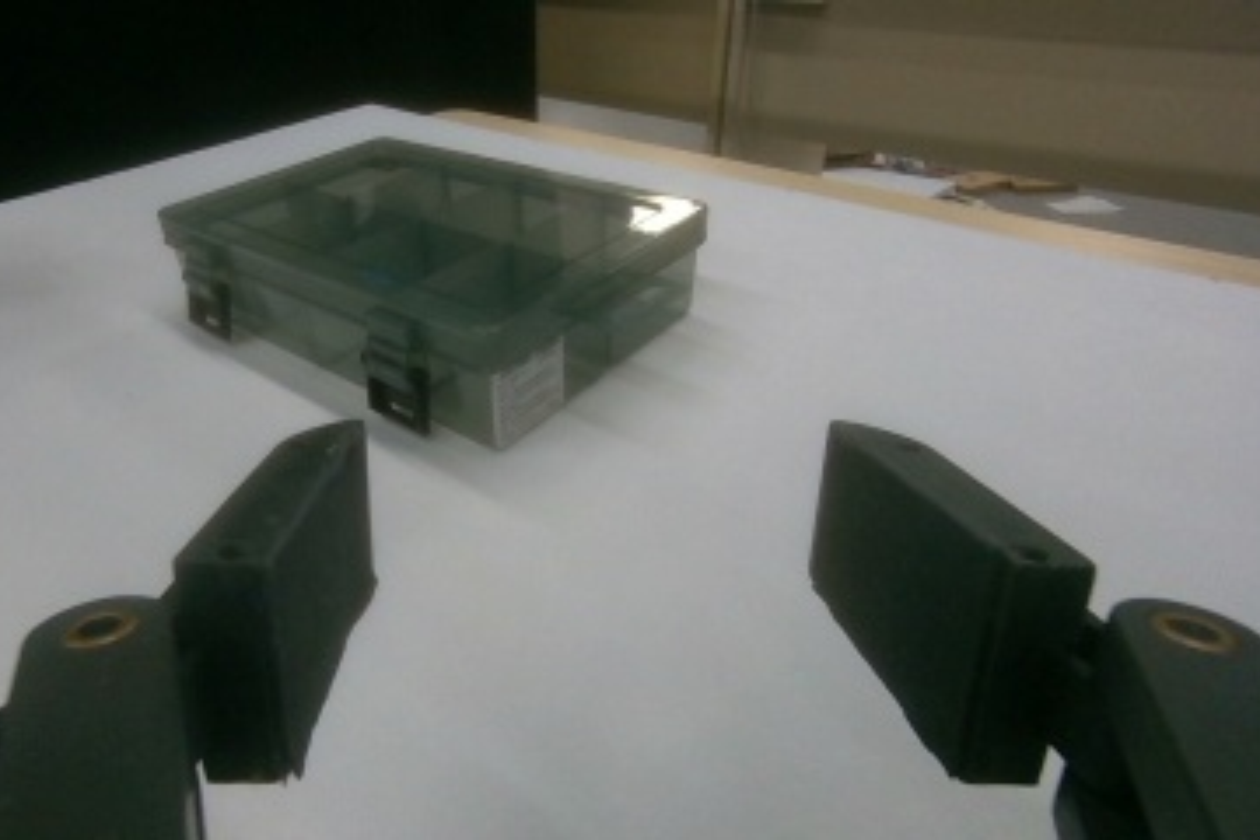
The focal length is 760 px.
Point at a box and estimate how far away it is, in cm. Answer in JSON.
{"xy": [435, 278], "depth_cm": 26.2}
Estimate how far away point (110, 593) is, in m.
0.209
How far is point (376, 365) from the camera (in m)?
0.258
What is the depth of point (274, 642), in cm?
6.8
